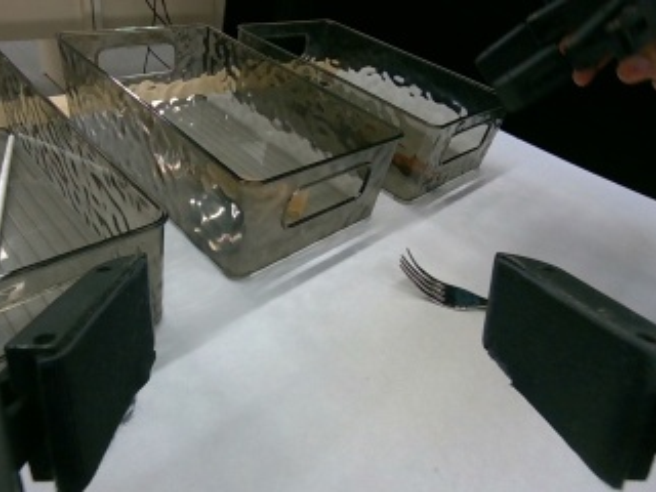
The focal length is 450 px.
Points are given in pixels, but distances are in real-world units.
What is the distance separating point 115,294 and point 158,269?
0.491 ft

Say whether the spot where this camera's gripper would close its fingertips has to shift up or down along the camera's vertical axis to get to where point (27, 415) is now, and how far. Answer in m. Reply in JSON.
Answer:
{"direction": "down", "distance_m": 0.017}

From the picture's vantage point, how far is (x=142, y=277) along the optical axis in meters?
0.088

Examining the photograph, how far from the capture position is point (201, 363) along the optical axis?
0.770ft

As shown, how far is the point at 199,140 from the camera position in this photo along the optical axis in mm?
410

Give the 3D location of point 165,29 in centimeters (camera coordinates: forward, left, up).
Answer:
(41.3, 15.7, 20.8)

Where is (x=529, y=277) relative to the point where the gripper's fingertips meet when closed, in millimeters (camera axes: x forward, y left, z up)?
(-27, -39, 2)

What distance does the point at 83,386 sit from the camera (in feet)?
0.209

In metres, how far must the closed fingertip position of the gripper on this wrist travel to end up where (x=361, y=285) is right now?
0.201

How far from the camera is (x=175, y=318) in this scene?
0.253m

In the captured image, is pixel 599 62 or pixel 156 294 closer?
pixel 156 294

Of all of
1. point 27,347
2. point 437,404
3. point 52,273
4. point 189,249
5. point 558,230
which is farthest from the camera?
point 558,230

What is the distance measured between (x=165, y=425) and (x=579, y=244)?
1.248 feet

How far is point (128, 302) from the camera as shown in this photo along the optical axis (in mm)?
81

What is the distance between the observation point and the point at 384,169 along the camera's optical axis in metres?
0.342

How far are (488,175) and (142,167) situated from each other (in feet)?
1.162

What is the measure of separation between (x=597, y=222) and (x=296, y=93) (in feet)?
1.052

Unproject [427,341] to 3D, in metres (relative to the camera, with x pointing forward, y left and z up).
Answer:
(0.287, -0.062, -0.060)

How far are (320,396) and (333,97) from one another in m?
0.241

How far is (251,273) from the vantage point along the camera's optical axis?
0.294m

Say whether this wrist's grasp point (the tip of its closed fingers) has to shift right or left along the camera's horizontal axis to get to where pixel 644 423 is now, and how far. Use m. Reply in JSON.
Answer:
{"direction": "right", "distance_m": 0.047}

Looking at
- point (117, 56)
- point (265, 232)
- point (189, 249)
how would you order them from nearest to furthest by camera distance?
1. point (265, 232)
2. point (189, 249)
3. point (117, 56)

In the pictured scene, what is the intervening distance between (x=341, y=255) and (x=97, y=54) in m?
0.284

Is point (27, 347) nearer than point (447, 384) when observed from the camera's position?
Yes

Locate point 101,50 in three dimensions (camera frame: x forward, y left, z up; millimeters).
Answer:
(379, 203, 176)

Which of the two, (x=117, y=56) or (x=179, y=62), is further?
(x=179, y=62)

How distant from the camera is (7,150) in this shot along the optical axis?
1.052ft
